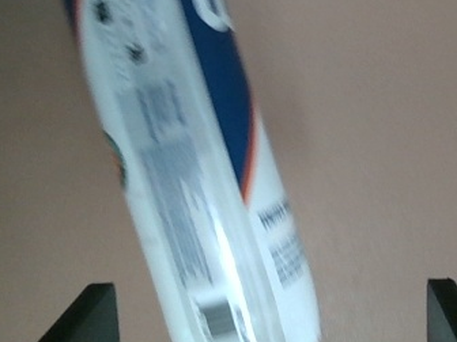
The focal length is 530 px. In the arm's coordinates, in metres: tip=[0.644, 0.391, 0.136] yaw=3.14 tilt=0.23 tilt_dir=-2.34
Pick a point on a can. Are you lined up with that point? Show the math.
Can: pixel (191, 152)
Going straight down, the gripper lands at: (261, 252)
Offset right in the picture ≈ -0.027 m
Offset up in the picture ≈ 0.041 m
Picture right, in the arm's axes = (cos(yaw), sin(yaw)) = (cos(3.14), sin(3.14)) = (-1.000, 0.002)
Picture up, in the arm's axes = (-sin(yaw), cos(yaw)) = (-0.002, -1.000)
Move = offset right × picture right + offset up × picture up = -0.027 × (-1.000, 0.002) + 0.041 × (-0.002, -1.000) = (0.027, -0.041) m
Goal = tip + move = (0.644, 0.391) + (0.027, -0.041) = (0.671, 0.350) m
Distance to move = √(0.027² + (-0.041)²) = 0.049 m
Lined up (within 0.02 m)? 0.049 ≥ 0.02, so no
